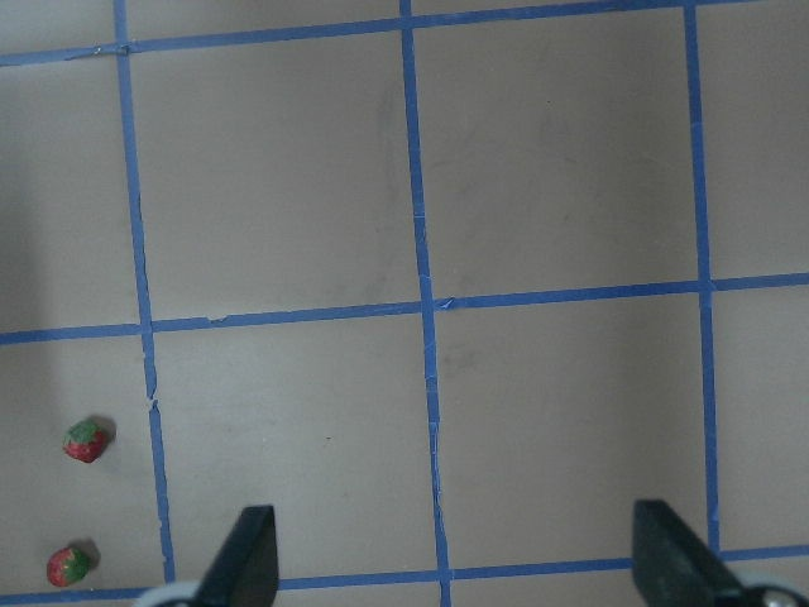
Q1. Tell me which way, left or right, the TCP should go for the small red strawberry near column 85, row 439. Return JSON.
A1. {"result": "left"}

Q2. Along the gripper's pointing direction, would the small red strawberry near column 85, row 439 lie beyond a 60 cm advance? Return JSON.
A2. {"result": false}

